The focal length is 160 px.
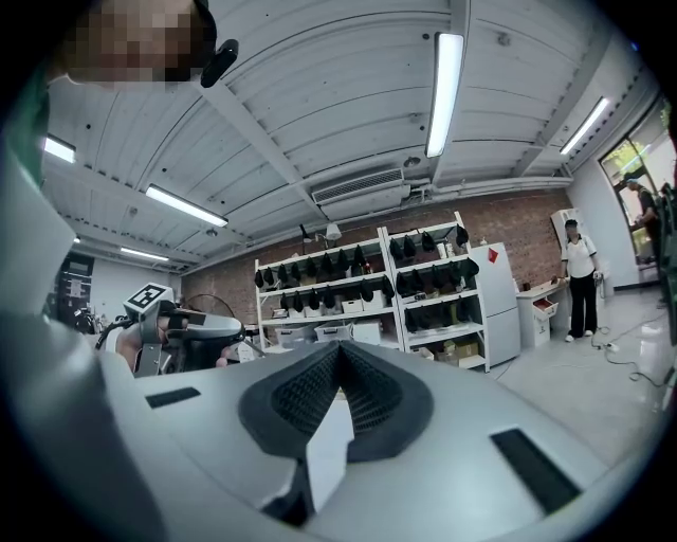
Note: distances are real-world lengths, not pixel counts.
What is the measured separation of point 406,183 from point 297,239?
245.0 centimetres

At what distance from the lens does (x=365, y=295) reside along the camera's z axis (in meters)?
1.982

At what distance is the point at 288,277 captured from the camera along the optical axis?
2586 millimetres

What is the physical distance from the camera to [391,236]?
207.2 centimetres

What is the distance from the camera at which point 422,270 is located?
1909 millimetres

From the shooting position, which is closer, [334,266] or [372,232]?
[334,266]

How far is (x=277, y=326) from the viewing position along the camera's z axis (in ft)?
9.853

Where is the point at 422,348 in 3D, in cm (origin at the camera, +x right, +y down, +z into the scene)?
(123.6, 121.9, 199.9)

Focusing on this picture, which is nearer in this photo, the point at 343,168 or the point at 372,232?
the point at 343,168

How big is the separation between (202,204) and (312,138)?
7.816ft

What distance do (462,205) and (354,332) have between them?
304.0 cm

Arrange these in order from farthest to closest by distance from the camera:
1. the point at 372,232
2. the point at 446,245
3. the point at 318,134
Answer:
the point at 372,232 > the point at 446,245 > the point at 318,134

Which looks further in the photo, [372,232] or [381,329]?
[372,232]

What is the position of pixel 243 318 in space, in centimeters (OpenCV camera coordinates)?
(-232.8, 132.0, 352.0)

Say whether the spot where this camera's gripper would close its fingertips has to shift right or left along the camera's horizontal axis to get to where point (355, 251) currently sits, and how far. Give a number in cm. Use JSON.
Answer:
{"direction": "right", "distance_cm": 25.8}

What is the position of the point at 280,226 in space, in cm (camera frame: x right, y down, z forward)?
(-135.7, -93.6, 363.7)

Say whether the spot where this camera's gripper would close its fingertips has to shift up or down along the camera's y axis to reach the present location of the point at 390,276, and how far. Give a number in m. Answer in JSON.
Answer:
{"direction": "down", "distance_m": 0.098}

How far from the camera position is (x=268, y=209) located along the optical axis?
9.647 feet

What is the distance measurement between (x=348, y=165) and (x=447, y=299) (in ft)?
7.354

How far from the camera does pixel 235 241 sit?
3598 millimetres

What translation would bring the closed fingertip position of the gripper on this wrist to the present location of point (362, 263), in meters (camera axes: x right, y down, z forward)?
(0.343, -0.081, 2.033)

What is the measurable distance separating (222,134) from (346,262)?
226.6cm

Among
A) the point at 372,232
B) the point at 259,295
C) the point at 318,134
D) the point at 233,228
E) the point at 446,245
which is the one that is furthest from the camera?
the point at 233,228

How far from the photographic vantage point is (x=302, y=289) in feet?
7.693

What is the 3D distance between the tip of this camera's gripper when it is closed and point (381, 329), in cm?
234.4

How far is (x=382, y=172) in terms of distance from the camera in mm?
2094

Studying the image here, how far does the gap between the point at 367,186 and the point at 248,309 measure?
3716 millimetres
